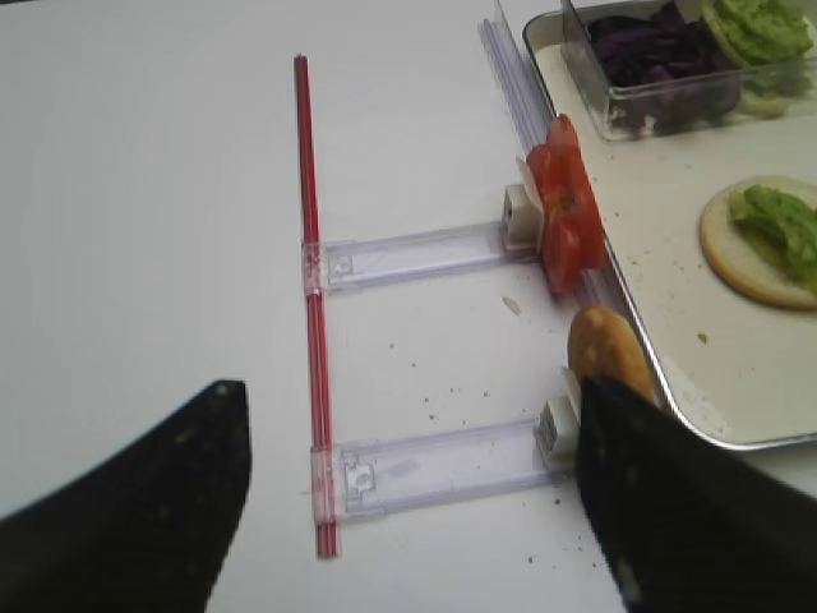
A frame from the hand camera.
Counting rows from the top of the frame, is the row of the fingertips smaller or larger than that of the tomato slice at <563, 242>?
The row number is larger for the fingertips.
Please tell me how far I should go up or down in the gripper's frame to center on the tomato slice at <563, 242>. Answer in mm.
It's 39 mm down.
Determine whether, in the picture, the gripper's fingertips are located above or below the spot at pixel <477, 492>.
In the picture, the gripper's fingertips are above the spot at pixel <477, 492>.
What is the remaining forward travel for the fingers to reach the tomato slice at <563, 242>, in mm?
229 mm from the fingertips.
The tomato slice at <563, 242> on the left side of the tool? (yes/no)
No.
